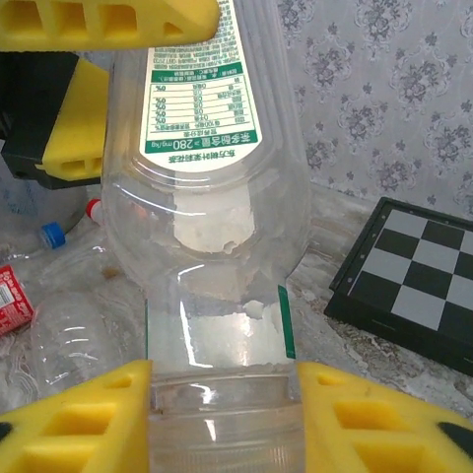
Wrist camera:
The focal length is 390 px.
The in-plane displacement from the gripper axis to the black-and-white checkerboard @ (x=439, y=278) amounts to 217 mm to the right and 127 mm down.
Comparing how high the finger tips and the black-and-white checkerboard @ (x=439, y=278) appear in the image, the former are lower.
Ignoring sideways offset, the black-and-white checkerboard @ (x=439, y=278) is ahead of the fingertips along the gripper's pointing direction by 255 mm.
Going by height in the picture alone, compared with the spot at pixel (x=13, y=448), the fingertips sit higher.
